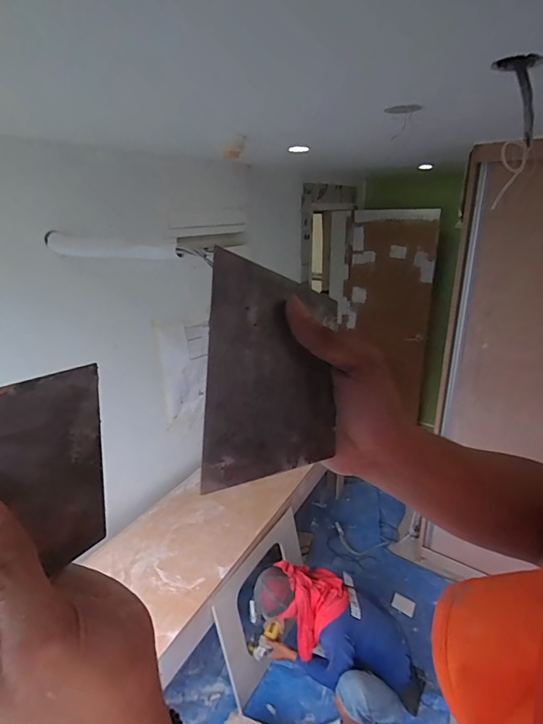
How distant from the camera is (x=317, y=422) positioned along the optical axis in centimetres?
27.7

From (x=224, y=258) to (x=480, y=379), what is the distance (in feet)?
6.795

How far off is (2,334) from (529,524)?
5.932 feet

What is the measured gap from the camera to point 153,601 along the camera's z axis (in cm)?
156.1

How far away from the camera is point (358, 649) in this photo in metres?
1.565

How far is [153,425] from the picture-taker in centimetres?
199.5

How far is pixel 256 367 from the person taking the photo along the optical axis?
0.254 m

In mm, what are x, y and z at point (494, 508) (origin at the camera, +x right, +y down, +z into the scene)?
(195, 129, 356)

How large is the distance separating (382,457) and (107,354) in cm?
177.0

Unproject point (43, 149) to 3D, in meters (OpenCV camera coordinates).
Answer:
(-0.821, -0.766, 1.463)

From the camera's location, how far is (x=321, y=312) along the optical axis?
0.936ft

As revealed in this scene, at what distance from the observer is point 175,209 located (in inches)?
78.38

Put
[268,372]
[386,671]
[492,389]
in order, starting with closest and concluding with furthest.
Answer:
1. [268,372]
2. [386,671]
3. [492,389]

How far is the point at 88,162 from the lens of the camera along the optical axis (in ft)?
5.305

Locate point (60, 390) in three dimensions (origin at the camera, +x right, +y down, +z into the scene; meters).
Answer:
(-0.112, 0.015, 0.216)

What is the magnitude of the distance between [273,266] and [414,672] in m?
2.251

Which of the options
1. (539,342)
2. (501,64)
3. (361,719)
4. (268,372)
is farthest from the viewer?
(539,342)

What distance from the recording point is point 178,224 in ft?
6.658

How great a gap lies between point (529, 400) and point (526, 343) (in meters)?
0.301

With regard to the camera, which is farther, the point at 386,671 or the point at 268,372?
the point at 386,671

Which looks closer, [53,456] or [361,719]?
[53,456]

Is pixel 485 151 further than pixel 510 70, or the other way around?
pixel 485 151

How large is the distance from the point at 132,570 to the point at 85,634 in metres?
1.807
